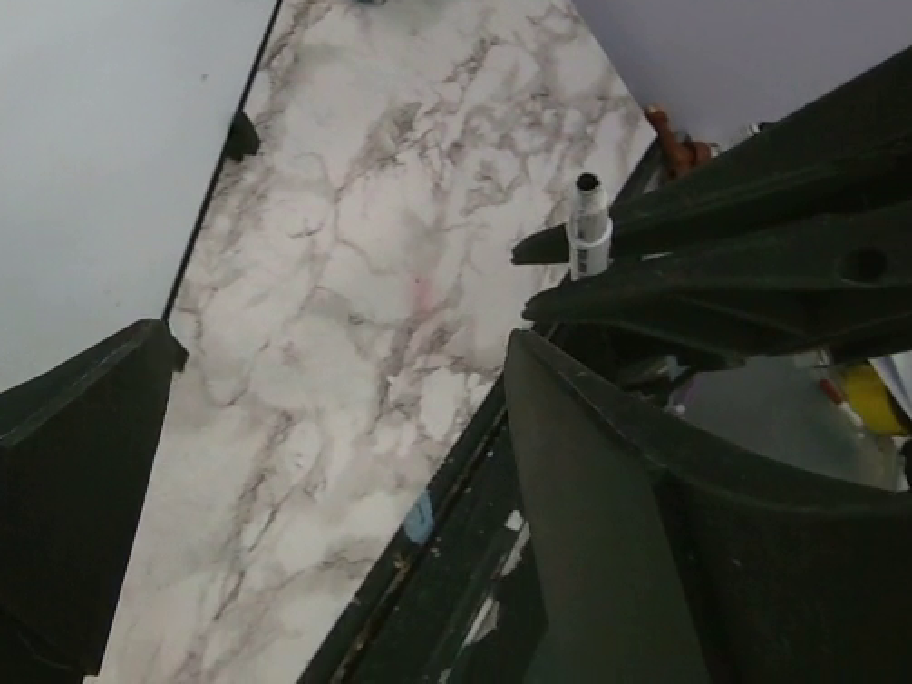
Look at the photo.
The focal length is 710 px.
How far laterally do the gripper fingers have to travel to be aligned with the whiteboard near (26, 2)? 0.144 meters left
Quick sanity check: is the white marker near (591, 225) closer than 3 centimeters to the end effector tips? nope
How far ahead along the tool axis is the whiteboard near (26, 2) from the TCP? 0.211 meters
